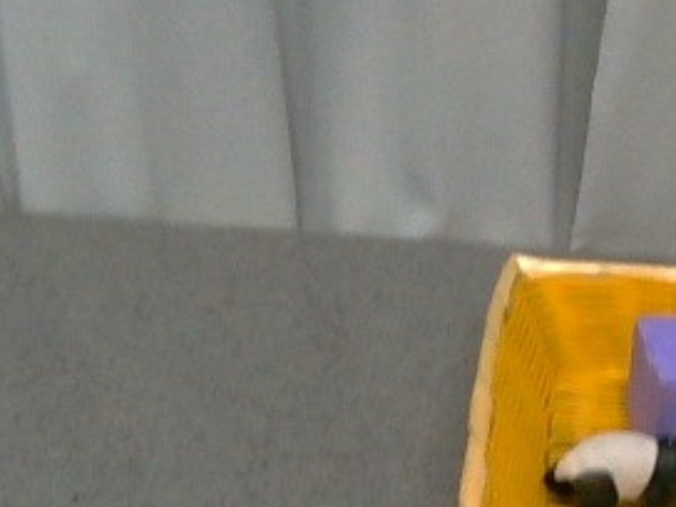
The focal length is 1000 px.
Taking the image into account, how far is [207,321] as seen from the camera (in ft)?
2.13

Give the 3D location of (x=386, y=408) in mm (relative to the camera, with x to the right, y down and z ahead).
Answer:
(27, 87, 556)

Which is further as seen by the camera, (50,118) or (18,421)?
(50,118)

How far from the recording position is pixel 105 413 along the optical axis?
0.57m

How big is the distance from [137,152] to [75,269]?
95mm

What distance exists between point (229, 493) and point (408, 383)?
0.417ft

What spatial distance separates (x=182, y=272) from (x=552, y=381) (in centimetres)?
27.5

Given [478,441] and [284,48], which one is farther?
[284,48]

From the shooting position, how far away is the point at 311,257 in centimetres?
71.6

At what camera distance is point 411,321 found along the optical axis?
636mm

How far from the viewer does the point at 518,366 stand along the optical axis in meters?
0.52

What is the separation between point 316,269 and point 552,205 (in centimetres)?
17.2

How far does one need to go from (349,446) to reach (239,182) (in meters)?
0.27

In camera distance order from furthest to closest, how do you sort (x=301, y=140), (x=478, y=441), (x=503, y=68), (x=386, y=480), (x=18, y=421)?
1. (x=301, y=140)
2. (x=503, y=68)
3. (x=18, y=421)
4. (x=386, y=480)
5. (x=478, y=441)

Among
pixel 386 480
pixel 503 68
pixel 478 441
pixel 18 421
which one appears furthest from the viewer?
pixel 503 68

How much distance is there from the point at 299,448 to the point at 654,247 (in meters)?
0.32

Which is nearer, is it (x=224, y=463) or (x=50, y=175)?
(x=224, y=463)

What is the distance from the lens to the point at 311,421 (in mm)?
551

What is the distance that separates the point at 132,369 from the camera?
0.61 m

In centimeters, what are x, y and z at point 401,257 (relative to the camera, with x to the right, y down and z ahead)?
(4.6, 0.3, 71.1)

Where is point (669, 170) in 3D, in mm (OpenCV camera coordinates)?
(225, -58, 663)

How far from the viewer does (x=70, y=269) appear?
714 mm

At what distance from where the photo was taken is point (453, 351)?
23.69 inches
